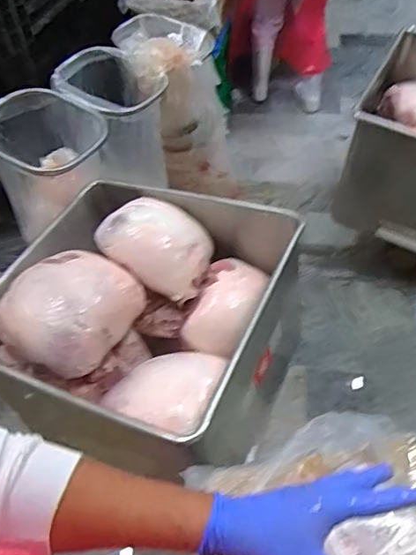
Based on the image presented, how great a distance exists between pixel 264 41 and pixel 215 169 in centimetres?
88.8

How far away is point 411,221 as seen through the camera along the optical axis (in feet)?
5.922

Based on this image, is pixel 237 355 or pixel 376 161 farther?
pixel 376 161

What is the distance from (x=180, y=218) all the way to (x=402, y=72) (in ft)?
4.028

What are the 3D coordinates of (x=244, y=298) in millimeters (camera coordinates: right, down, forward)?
(93, 54, 1276)

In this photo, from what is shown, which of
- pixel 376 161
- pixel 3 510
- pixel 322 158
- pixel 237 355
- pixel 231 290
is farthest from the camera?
pixel 322 158

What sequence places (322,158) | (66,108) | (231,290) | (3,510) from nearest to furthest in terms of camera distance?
(3,510), (231,290), (66,108), (322,158)

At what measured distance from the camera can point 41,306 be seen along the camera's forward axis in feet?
3.584

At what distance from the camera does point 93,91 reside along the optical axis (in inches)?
62.95

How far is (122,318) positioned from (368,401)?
3.294 feet

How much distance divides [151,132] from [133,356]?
659 millimetres

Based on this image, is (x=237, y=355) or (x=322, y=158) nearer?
(x=237, y=355)

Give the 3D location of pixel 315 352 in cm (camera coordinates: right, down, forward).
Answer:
(38.4, 26.9, 180.3)

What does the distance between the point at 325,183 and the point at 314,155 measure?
28.8 cm

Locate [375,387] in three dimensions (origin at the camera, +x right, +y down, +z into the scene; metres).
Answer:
(0.578, 0.379, 1.734)

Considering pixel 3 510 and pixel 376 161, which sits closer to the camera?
pixel 3 510

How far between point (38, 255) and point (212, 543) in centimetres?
99.0

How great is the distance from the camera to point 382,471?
49.9cm

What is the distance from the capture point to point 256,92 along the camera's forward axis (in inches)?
109.06

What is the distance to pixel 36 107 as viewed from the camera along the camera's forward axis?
1.442 metres

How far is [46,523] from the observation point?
39.9 centimetres

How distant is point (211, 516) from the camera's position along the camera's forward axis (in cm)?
41.1

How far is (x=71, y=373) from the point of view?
3.585 feet
